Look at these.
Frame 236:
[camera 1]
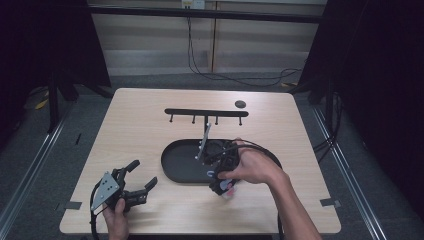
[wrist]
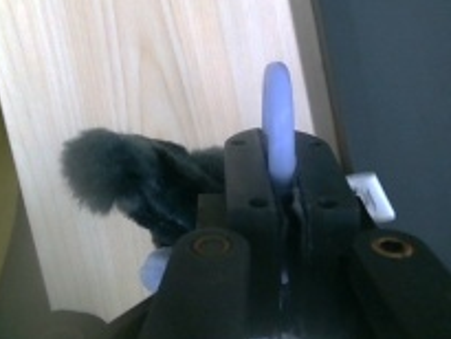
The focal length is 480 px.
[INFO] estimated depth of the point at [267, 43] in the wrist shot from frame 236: 20.9 centimetres
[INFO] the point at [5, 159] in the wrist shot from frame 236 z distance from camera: 28.7 centimetres
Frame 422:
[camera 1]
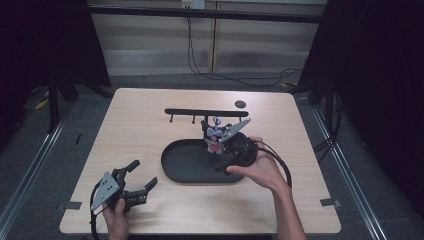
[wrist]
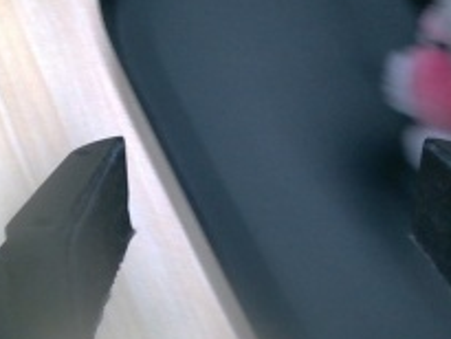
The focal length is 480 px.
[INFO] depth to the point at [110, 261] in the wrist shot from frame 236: 23.1 centimetres
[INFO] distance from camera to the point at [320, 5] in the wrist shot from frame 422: 24.1 centimetres
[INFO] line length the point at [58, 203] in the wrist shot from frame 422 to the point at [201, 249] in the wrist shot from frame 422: 14.2 centimetres
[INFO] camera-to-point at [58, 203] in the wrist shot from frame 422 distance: 7.5 centimetres
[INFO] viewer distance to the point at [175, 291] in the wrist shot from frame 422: 20.9 centimetres
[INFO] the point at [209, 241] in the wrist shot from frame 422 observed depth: 21.3 centimetres
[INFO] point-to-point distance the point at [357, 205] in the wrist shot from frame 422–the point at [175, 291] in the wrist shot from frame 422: 8.9 centimetres
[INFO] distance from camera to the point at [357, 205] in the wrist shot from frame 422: 21.5 centimetres
